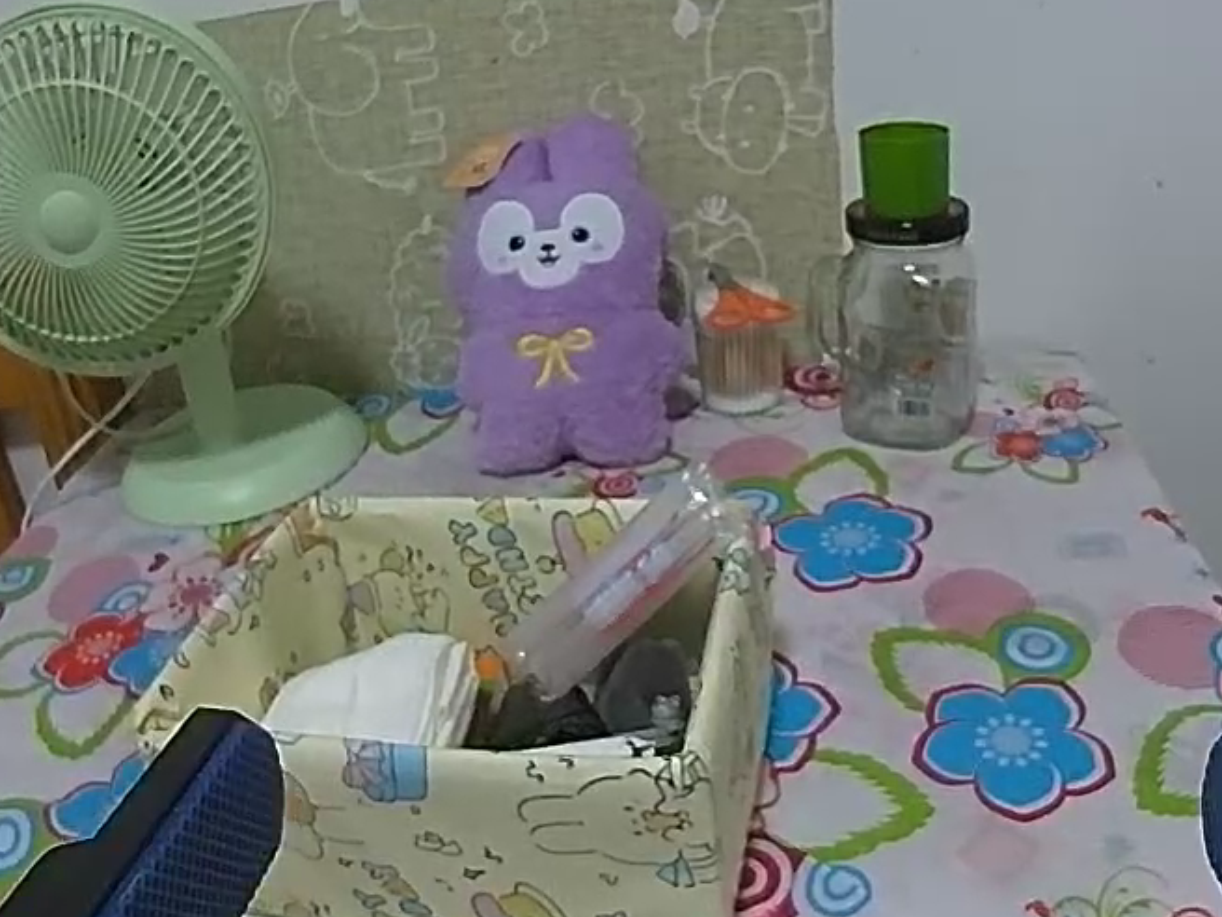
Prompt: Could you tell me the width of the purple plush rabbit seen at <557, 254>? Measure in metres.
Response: 0.126m

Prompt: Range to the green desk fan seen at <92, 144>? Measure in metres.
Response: 0.512m

